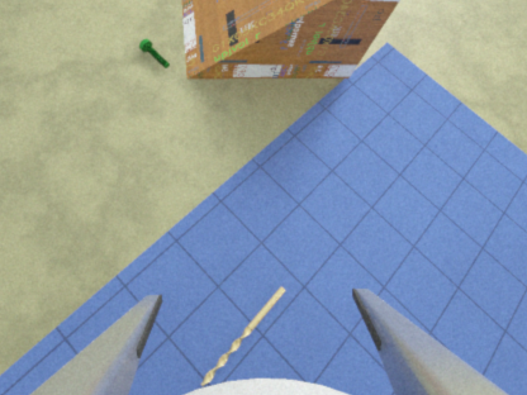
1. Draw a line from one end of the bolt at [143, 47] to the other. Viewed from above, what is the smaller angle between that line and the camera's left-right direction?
43 deg
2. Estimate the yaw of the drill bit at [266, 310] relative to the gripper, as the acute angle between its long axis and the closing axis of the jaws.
45 deg
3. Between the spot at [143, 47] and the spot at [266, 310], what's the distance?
19 cm
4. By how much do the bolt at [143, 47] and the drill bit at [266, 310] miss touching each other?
17 cm
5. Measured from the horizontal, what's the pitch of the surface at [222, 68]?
90 deg
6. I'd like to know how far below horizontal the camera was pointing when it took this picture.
69 deg
